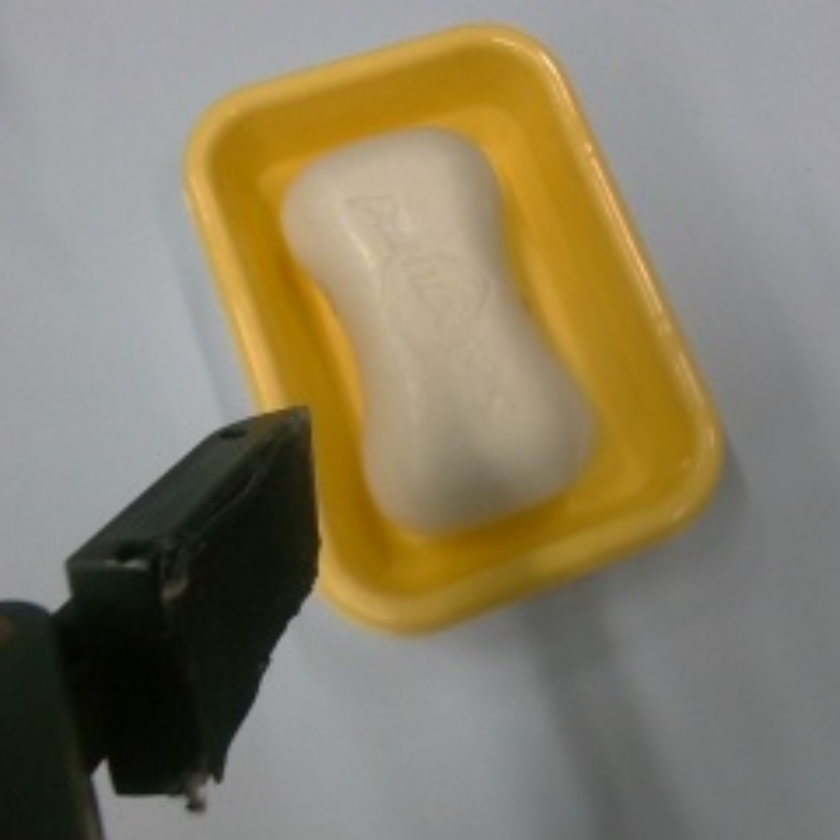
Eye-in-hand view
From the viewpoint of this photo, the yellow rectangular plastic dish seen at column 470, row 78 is 18.8 centimetres away.
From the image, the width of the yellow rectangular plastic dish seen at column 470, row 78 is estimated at 9.0 centimetres.
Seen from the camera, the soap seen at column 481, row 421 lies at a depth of 15.6 centimetres.
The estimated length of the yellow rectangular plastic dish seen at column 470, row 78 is 12.9 centimetres.
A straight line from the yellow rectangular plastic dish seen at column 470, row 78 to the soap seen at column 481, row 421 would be 9.1 centimetres long.
